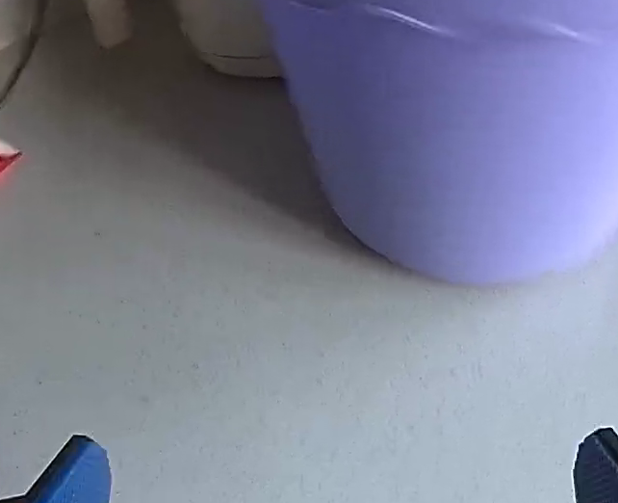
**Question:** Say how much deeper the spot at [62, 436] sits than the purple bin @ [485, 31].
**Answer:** approximately 11.8 centimetres

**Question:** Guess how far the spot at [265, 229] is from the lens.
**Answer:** approximately 28.8 centimetres

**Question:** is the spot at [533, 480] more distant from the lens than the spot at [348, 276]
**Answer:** nope

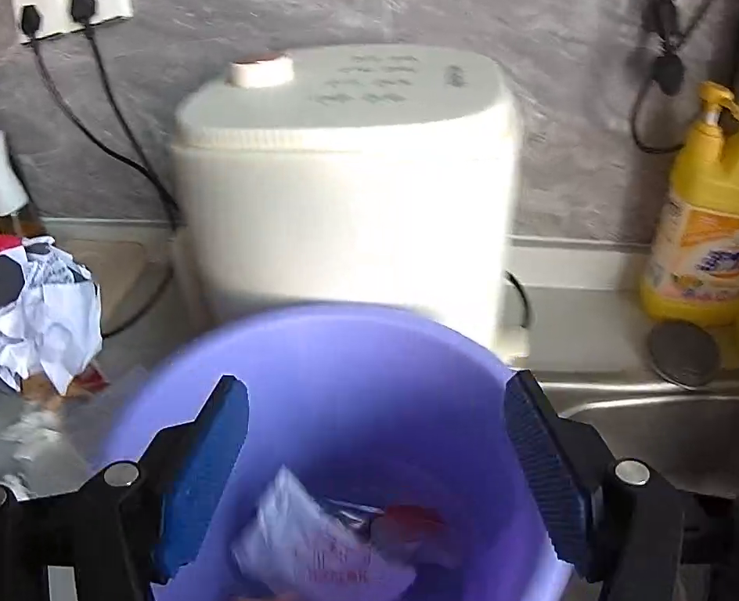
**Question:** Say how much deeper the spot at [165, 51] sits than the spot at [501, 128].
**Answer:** approximately 18.8 centimetres

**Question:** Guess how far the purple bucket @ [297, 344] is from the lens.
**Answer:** approximately 24.7 centimetres

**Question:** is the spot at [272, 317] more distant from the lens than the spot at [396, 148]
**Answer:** yep

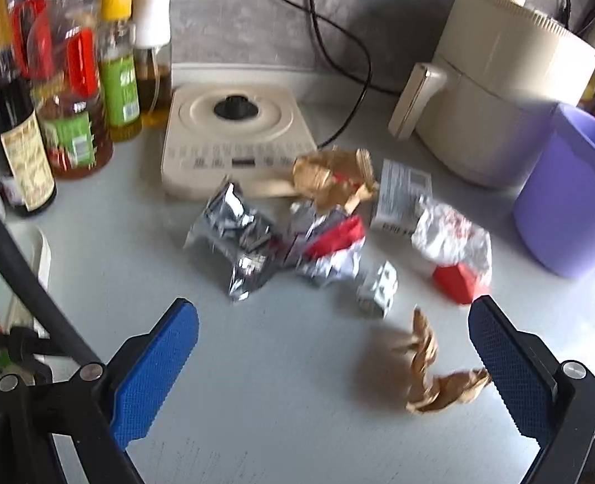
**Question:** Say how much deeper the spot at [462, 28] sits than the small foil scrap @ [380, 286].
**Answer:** approximately 7.0 centimetres

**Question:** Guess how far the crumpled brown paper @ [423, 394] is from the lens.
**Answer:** approximately 21.6 centimetres

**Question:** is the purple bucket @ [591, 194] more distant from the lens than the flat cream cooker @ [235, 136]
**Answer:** nope

